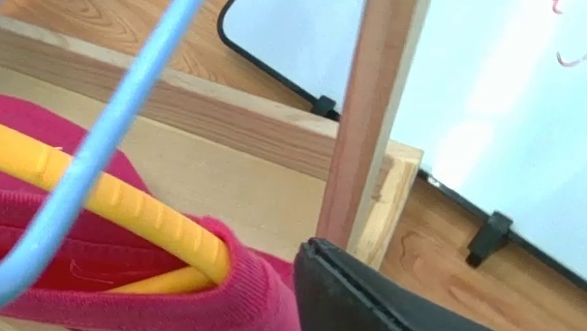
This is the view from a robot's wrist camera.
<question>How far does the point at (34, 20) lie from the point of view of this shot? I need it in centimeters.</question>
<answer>Depth: 61.7cm.</answer>
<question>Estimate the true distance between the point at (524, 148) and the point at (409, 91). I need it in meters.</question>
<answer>Just about 0.085m.</answer>
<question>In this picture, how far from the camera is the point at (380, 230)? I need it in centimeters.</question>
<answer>43.3cm from the camera.</answer>
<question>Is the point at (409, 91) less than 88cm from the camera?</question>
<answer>Yep</answer>
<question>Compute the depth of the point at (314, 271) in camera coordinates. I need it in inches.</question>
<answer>5.3in.</answer>
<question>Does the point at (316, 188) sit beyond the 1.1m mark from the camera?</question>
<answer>Nope</answer>
